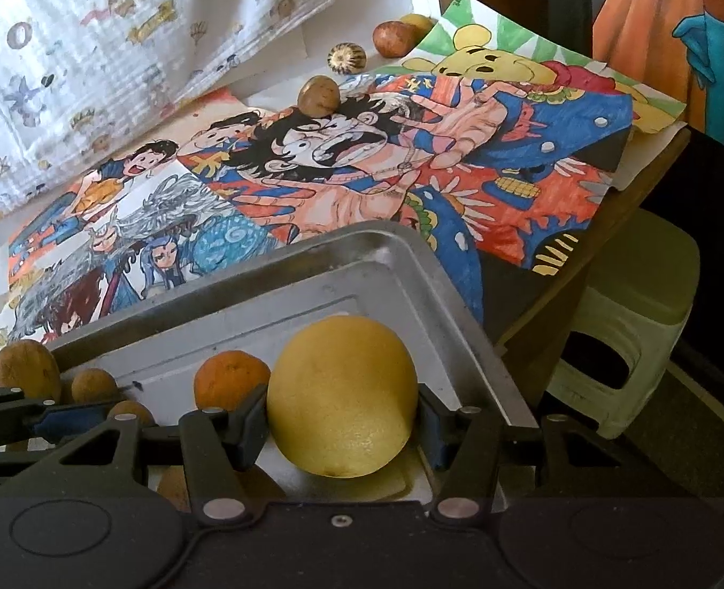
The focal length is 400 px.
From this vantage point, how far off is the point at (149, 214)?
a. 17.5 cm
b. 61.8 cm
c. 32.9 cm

c. 32.9 cm

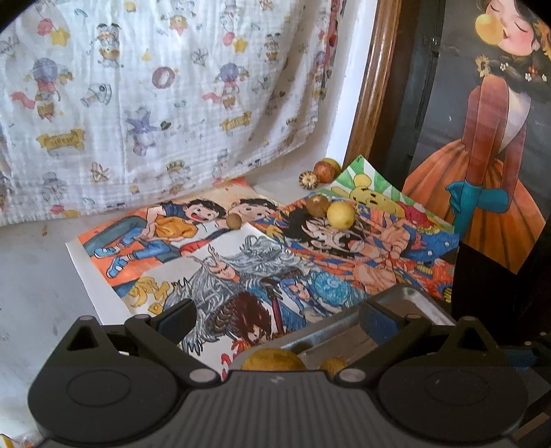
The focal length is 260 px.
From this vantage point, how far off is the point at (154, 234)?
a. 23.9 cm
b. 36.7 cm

b. 36.7 cm

